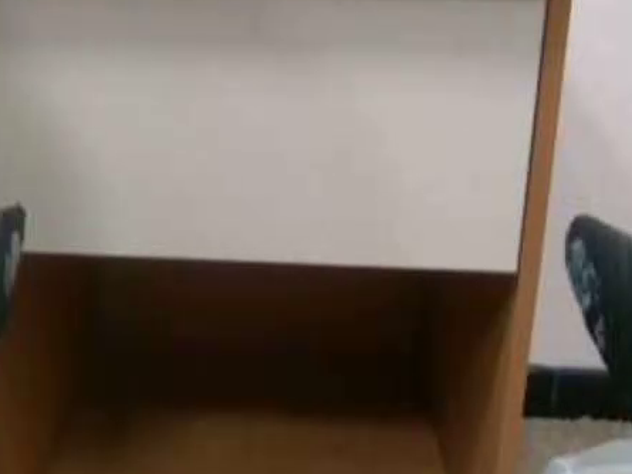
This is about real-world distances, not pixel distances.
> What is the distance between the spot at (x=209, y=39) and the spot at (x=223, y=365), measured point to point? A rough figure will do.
398 mm
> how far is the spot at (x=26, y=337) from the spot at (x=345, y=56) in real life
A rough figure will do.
329 mm
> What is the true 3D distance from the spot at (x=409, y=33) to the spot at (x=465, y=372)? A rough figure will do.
249 mm
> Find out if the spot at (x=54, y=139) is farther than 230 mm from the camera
yes
